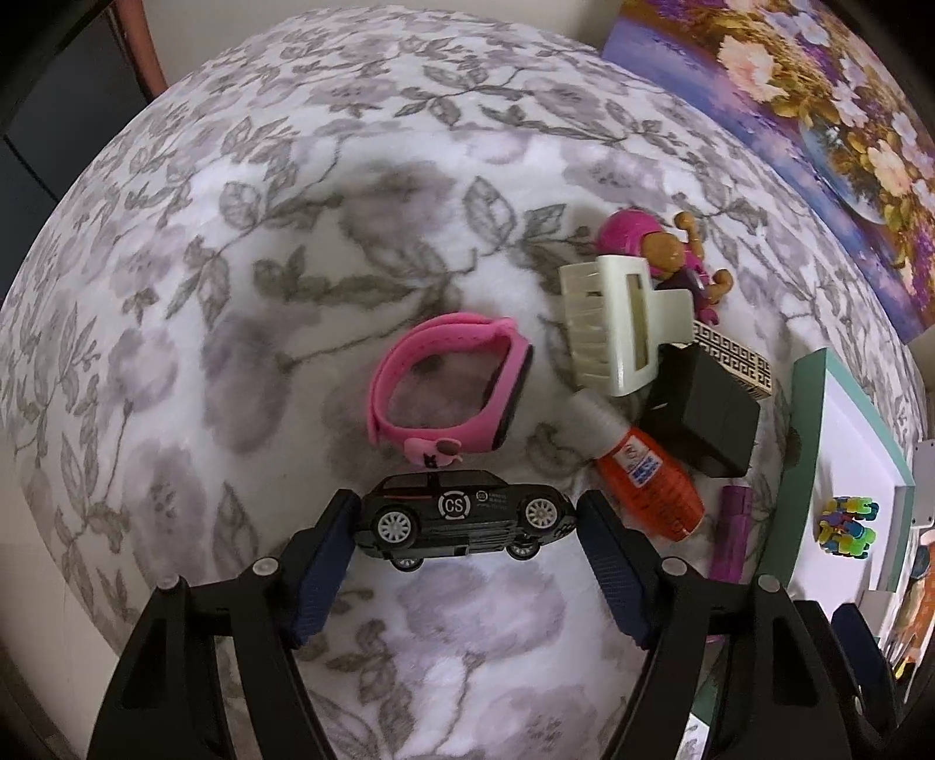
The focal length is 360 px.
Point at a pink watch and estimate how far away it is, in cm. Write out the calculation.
Position in the image: (449, 334)
Edges: (419, 465), (470, 313)
Span in the image = √((470 − 419)² + (465 − 313)²) = 160 px
Actual span ≈ 6.0 cm
Distance = focal length × actual span ÷ span in the image = 360 × 6.0 ÷ 160 = 13.5 cm
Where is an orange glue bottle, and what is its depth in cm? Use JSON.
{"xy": [647, 481], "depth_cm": 12.2}
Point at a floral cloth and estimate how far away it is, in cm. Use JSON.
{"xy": [358, 175], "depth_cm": 16.3}
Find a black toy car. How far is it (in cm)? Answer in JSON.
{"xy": [456, 513], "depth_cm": 10.3}
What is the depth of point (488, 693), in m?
0.11
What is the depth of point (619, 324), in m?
0.12
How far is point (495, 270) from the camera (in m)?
0.16
